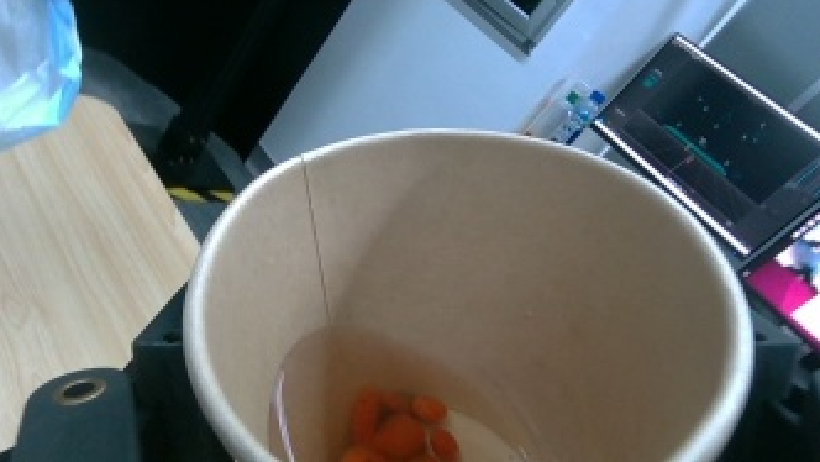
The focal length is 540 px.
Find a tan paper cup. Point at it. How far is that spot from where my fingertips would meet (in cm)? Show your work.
Where the fingertips would meet: pixel (433, 275), depth ≈ 11.2 cm
Tan paper cup: pixel (470, 245), depth ≈ 11.5 cm
Forward = object depth - fingertip depth = 11.5 - 11.2 = 0.3 cm
Right of the fingertips ≈ 0.8 cm
Down from the fingertips ≈ -0.6 cm
Distance = √(forward² + right² + down²) = √(0.3² + 0.8² + (-0.6)²) = 1.0 cm
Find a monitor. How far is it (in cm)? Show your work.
Location: (707, 137)
Edge pixels: (640, 70), (801, 212)
Size in the image = √((801 - 640)² + (212 - 70)²) = 215 px
Actual size ≈ 58.8 cm
Distance = focal length · actual size / size in the image = 540 · 58.8 / 215 = 147.7 cm
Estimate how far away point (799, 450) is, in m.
0.064
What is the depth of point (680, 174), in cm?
154.6
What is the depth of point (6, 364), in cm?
35.0
